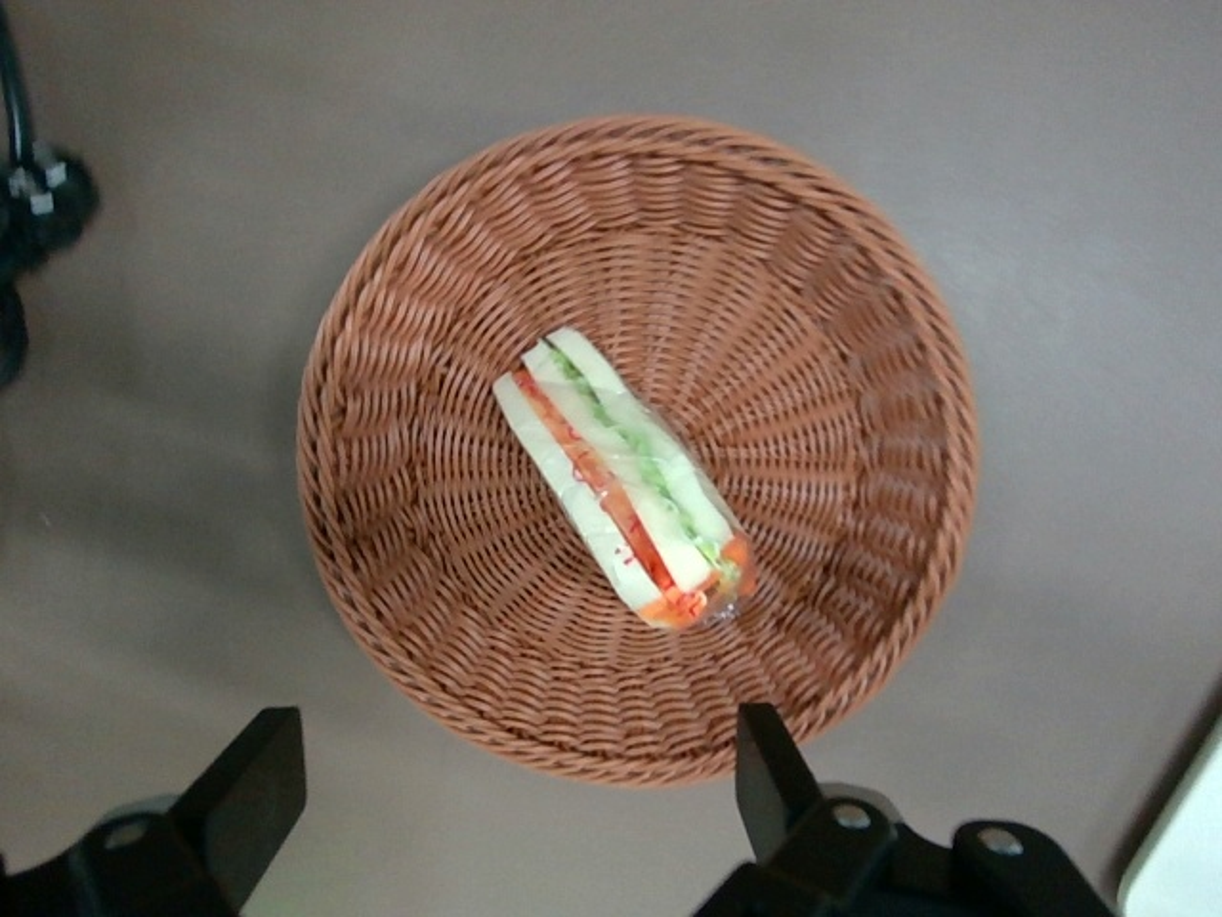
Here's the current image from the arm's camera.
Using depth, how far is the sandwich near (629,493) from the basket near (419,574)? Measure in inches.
5.7 inches.
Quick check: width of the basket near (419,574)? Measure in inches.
11.4 inches.
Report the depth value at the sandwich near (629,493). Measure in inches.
10.5 inches.
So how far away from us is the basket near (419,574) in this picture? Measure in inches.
14.3 inches.
